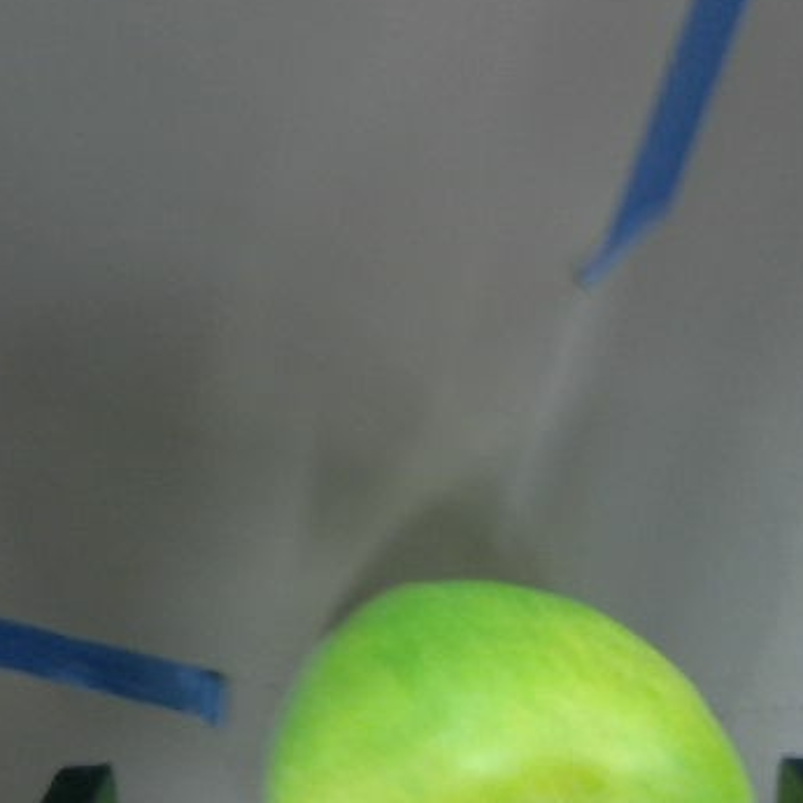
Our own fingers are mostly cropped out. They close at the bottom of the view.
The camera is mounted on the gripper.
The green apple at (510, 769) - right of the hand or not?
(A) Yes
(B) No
A
